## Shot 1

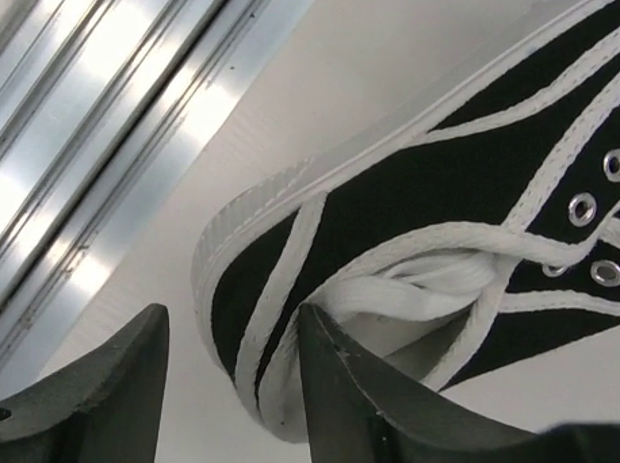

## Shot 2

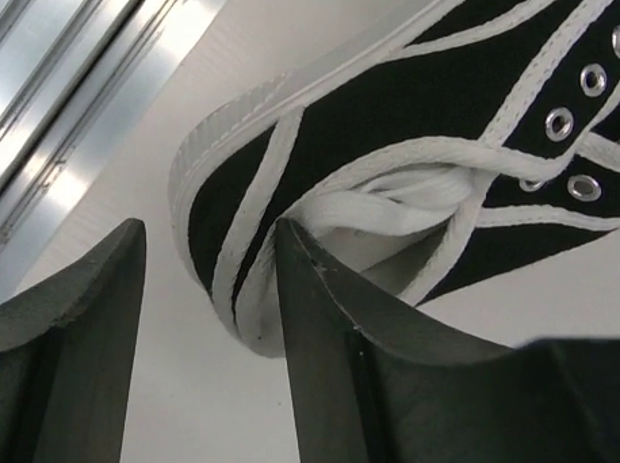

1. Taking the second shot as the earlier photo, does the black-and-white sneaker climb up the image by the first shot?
no
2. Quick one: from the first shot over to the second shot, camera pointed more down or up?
down
